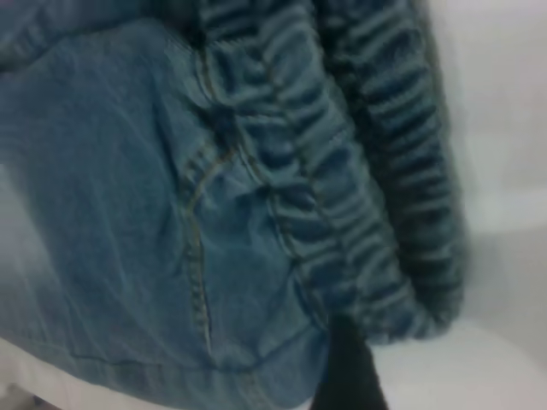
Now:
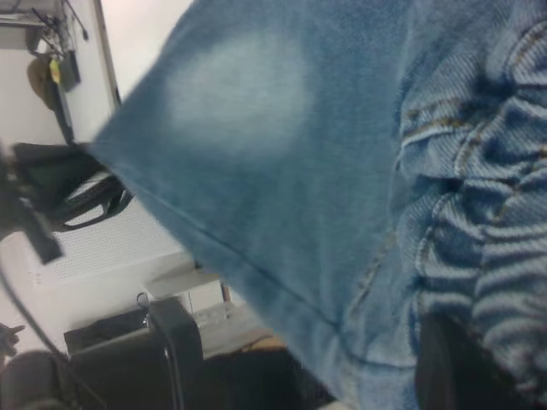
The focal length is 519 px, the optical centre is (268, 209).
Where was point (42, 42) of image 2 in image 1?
out of view
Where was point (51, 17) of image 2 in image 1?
out of view
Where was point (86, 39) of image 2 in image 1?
out of view
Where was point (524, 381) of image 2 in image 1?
on the gripper
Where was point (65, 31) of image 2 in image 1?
out of view
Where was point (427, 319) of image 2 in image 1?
on the gripper
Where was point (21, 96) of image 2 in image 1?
out of view
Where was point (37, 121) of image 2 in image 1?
out of view
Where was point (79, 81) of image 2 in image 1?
out of view
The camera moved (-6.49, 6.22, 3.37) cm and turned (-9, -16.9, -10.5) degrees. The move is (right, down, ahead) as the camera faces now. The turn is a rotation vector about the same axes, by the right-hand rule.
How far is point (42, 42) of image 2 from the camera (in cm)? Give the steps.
Match in image 1: out of view, so can't triangulate
Depth by eye ≈ 224.0 cm
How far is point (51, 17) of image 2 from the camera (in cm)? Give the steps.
Match in image 1: out of view, so can't triangulate
Depth by eye ≈ 205.7 cm
